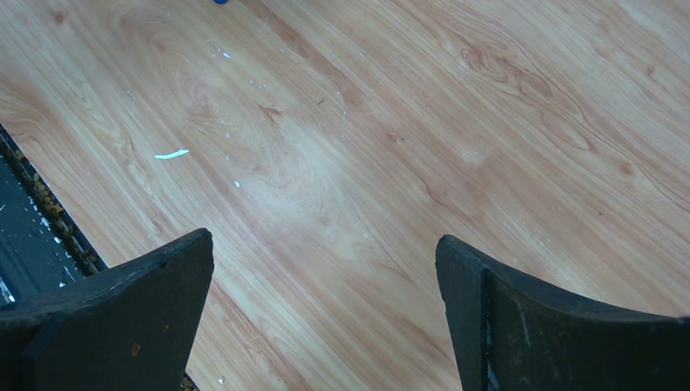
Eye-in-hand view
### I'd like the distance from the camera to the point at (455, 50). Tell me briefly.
From where the picture was taken, the point at (455, 50) is about 32.3 centimetres away.

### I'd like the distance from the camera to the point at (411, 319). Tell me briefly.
From where the picture was taken, the point at (411, 319) is about 29.1 centimetres away.

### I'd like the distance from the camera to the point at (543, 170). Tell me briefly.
From where the picture was taken, the point at (543, 170) is about 29.8 centimetres away.

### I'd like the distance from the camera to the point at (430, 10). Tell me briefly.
From where the picture was taken, the point at (430, 10) is about 33.2 centimetres away.

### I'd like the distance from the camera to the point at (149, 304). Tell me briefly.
From where the picture was taken, the point at (149, 304) is about 9.7 centimetres away.

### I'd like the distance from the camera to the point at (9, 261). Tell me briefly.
From where the picture was taken, the point at (9, 261) is about 34.0 centimetres away.

